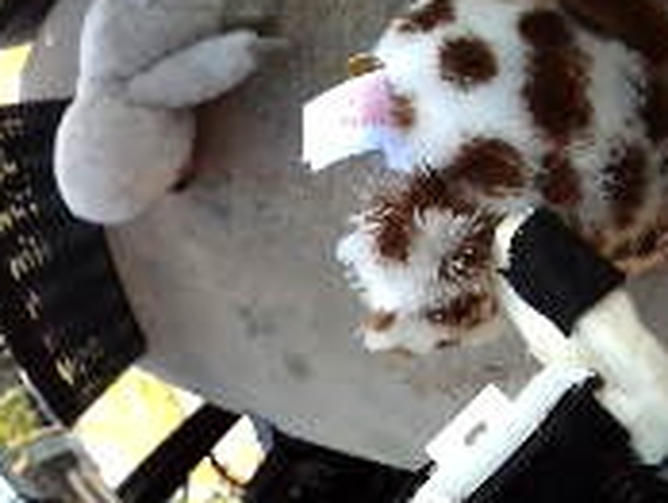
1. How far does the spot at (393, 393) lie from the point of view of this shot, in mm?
173 millimeters
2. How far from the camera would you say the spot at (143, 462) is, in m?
0.271 meters
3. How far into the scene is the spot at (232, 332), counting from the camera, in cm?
22.3 centimeters
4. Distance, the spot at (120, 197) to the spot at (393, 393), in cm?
19.2 centimeters
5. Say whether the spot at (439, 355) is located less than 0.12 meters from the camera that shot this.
no
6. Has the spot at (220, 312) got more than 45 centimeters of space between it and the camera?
no
